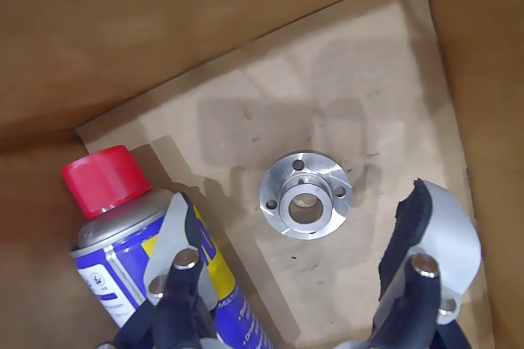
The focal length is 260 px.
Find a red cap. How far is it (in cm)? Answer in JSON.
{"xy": [103, 179], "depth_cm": 11.9}
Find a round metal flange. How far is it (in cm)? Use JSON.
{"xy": [305, 195], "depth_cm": 15.9}
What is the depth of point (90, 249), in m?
0.110
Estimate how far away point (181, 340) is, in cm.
6.7
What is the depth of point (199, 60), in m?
0.130
